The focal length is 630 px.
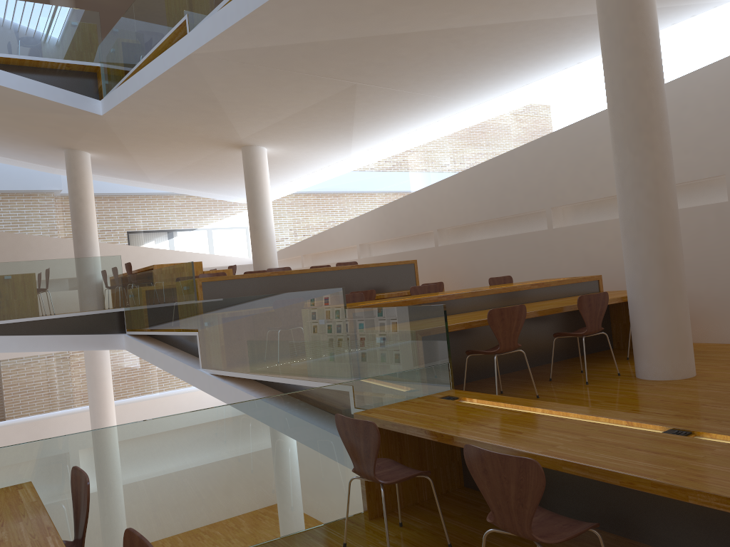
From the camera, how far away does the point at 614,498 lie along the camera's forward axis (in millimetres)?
3061

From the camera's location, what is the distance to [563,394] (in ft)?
15.1

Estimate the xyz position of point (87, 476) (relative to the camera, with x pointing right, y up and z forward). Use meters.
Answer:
(-1.09, -0.80, 2.49)

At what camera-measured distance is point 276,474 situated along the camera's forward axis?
345cm

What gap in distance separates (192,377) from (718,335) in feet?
18.4

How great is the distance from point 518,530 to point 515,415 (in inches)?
37.3

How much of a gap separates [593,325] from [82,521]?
3.93 meters

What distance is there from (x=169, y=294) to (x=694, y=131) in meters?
6.10

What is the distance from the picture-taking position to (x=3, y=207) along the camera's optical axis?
493 inches

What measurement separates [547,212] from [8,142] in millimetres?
9515

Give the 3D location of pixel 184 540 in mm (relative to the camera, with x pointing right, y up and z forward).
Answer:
(-913, -1349, 3195)

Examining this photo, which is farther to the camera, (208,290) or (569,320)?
(208,290)

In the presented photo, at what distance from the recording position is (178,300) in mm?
7535

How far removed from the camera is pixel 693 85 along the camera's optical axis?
6.26 meters

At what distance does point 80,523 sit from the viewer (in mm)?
2512

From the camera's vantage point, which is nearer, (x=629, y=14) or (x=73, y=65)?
(x=629, y=14)

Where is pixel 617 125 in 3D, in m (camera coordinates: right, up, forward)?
(1.95, 1.15, 4.90)

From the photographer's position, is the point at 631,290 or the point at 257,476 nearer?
the point at 257,476

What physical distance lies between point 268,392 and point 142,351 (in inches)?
121

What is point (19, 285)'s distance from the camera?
8445 millimetres

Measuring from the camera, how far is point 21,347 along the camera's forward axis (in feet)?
27.6

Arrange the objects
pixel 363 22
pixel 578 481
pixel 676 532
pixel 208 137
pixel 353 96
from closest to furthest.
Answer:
pixel 676 532 → pixel 578 481 → pixel 363 22 → pixel 353 96 → pixel 208 137

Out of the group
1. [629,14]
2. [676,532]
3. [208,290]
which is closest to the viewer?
[676,532]
